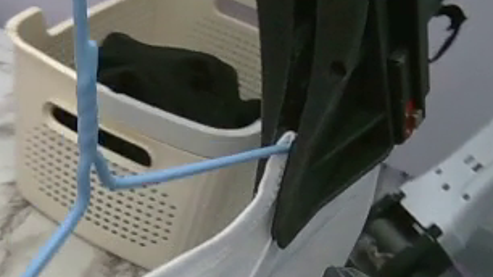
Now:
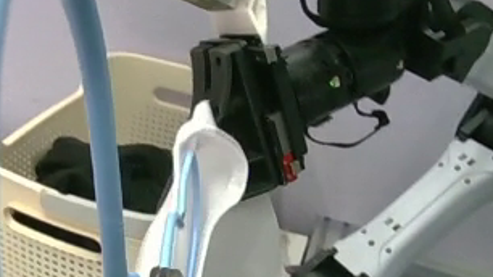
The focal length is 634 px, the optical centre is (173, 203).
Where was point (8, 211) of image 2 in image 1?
[48, 107]
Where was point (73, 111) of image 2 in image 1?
[128, 9]
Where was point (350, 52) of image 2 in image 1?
moved
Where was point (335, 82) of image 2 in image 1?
moved
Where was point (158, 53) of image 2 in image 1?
out of view
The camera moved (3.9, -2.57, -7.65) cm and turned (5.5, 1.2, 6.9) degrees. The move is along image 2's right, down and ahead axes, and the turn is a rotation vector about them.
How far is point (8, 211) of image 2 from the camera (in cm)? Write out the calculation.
Match in image 1: (48, 107)
Lens distortion: small
Corrected for the turn = (48, 107) rotated by (-5.5, -1.2, -6.9) degrees = (28, 184)
Shift in y = 184 − 211 = -27 px
Pixels from centre = 184 − 203 = -19 px
Depth = (focal length × move down − pixels from centre × move ahead) / shift = (634 × (-2.57) − (-19) × (-7.65)) / (-27) = (-1629.38 − 145.35) / (-27) = -1774.73 / (-27) = 65.7 cm
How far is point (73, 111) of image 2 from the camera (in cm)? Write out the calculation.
Match in image 1: (128, 9)
Lens distortion: small
Corrected for the turn = (128, 9) rotated by (-5.5, -1.2, -6.9) degrees = (97, 81)
Shift in y = 81 − 111 = -30 px
Pixels from centre = 81 − 203 = -122 px
Depth = (focal length × move down − pixels from centre × move ahead) / shift = (634 × (-2.57) − (-122) × (-7.65)) / (-30) = (-1629.38 − 933.3) / (-30) = -2562.68 / (-30) = 85.4 cm
